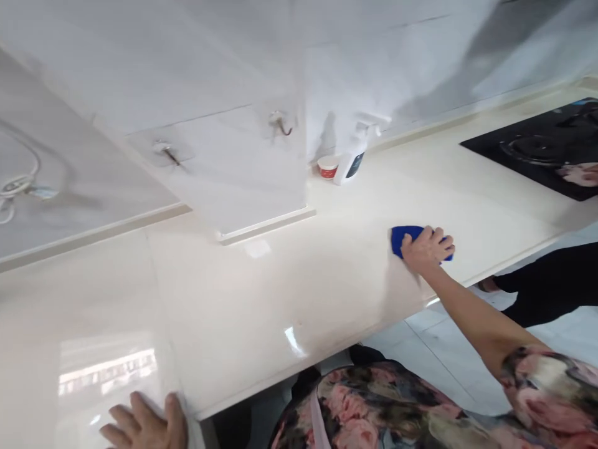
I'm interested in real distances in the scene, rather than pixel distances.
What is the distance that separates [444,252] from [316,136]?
1.697 feet

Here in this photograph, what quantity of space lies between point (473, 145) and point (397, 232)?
60.3 cm

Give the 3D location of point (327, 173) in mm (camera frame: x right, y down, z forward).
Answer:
(89, -216, 663)

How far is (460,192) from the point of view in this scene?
659 mm

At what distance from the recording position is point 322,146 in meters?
0.626

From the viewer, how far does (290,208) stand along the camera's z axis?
1.833 feet

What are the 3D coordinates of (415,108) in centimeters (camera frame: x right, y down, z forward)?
(36.1, -48.0, 65.8)

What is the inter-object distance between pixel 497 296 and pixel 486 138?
44.61 inches

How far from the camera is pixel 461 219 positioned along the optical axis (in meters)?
0.600

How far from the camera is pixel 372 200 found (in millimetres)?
644

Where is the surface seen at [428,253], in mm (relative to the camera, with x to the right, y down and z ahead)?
(290, 86, 476)

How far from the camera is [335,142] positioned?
62.8cm

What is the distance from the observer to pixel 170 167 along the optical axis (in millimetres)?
276

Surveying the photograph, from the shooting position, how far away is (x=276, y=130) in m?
0.297

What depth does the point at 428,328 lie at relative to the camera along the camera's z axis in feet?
3.706
